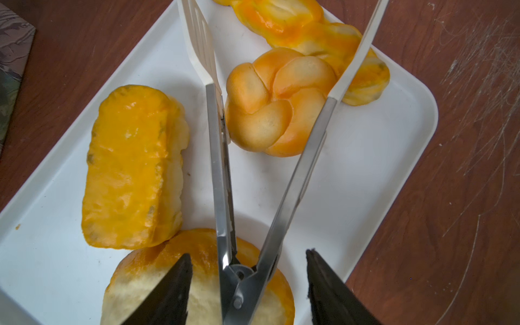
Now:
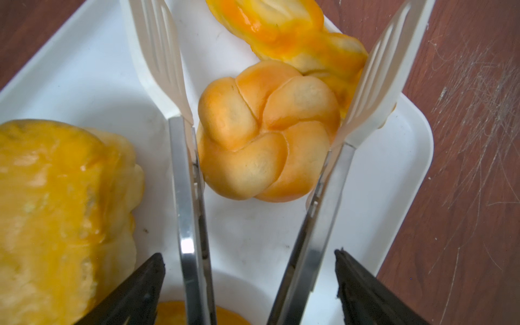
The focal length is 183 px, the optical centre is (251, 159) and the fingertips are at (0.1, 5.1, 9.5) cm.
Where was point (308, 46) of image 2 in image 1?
[309, 34]
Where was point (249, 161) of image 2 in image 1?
[261, 117]
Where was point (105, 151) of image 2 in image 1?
[169, 103]
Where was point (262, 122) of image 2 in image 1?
[272, 93]
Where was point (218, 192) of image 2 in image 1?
[239, 145]
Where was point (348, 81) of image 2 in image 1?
[343, 58]
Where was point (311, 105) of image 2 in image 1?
[308, 75]
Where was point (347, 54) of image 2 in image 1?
[341, 37]
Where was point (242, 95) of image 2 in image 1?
[256, 72]
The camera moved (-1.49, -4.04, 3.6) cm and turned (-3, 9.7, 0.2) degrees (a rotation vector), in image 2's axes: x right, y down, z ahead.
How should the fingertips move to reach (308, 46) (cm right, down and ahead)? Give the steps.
Match in image 1: (309, 34)
Lens distortion: small
Corrected for the turn = (309, 34) rotated by (3, -9.7, -0.2) degrees = (277, 24)
Parallax in x = 277 - 308 = -31 px
Pixels from centre = 277 - 251 = 26 px
Depth = (focal length · move right - pixels from centre · move ahead) / parallax = (183 · (-1.49) - 26 · 3.6) / (-31) = (-272.67 - 93.6) / (-31) = -366.27 / (-31) = 11.8 cm
Right of the camera ≈ 3.7 cm
Down from the camera ≈ -6.8 cm
From the fingertips = (right, down, depth) - fingertips = (3.7, -6.8, 11.8) - (0.1, 5.1, 9.5) = (3.6, -11.9, 2.3) cm
Is that point where the fingertips would close? no
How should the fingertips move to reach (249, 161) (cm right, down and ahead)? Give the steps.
Match in image 1: (261, 117)
Lens distortion: small
Corrected for the turn = (261, 117) rotated by (3, -9.7, -0.2) degrees = (230, 107)
Parallax in y = 107 - 161 = -54 px
Pixels from centre = 107 - 159 = -52 px
Depth = (focal length · move down - pixels from centre · move ahead) / parallax = (183 · (-4.04) - (-52) · 3.6) / (-54) = (-739.32 - (-187.2)) / (-54) = -552.12 / (-54) = 10.2 cm
Right of the camera = (x - centre x) · depth / focal length = (249 - 251) · 10.2 / 183 = -0.1 cm
Down from the camera = (y - centre y) · depth / focal length = (161 - 159) · 10.2 / 183 = 0.1 cm
From the fingertips = (right, down, depth) - fingertips = (-0.1, 0.1, 10.2) - (0.1, 5.1, 9.5) = (-0.2, -5.0, 0.7) cm
Is that point where the fingertips would close? no
